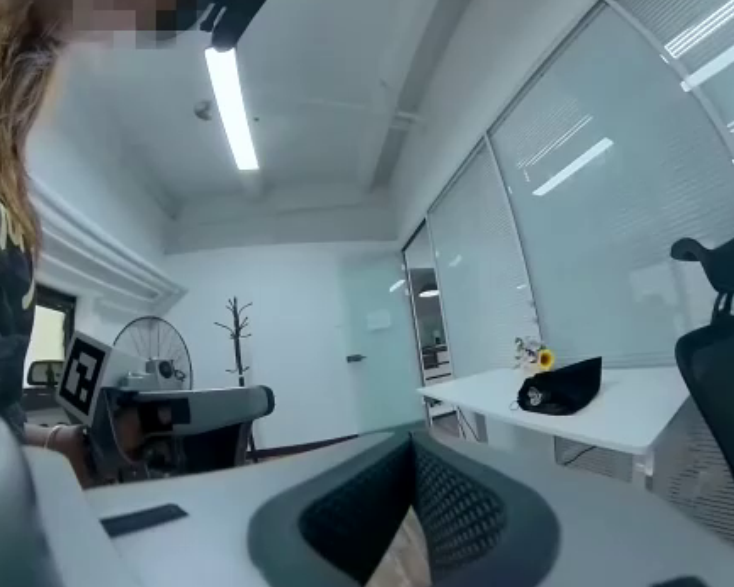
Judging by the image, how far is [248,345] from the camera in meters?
2.747

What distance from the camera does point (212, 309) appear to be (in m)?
2.798

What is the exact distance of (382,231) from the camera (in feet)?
11.201

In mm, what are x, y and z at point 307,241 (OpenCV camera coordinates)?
(-749, -644, 3211)

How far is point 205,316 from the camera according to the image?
9.074 ft

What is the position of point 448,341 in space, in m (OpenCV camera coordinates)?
(0.723, 0.436, 2.180)

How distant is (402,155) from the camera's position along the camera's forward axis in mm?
3011

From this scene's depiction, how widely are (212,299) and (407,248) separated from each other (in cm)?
242.5

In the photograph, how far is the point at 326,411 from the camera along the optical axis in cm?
266.6

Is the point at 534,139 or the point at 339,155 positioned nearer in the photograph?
the point at 534,139

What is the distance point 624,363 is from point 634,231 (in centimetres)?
54.0

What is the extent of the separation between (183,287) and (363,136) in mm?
2717

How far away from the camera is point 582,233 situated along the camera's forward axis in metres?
0.873

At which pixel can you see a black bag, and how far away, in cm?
(561, 389), 55.8 cm

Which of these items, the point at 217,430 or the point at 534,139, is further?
the point at 534,139

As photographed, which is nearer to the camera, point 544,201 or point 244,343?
point 544,201

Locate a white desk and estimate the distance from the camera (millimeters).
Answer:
(639, 408), 355 millimeters

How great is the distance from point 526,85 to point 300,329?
9.560ft

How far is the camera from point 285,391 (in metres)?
2.667
